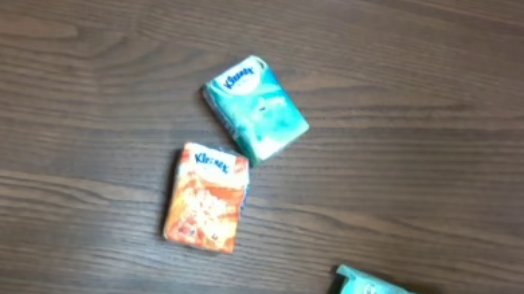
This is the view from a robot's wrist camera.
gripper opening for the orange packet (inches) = 2
